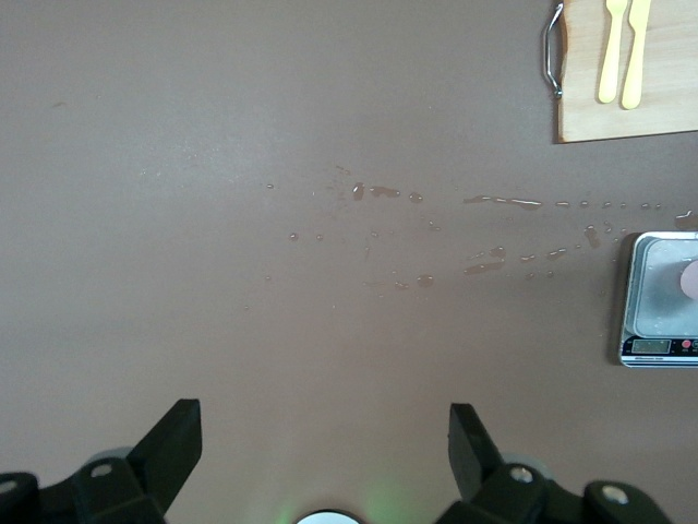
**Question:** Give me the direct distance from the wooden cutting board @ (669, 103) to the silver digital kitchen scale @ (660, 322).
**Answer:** 298 millimetres

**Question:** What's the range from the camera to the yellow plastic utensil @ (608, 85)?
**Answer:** 550 millimetres

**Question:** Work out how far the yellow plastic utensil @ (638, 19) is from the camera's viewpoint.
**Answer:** 532 millimetres

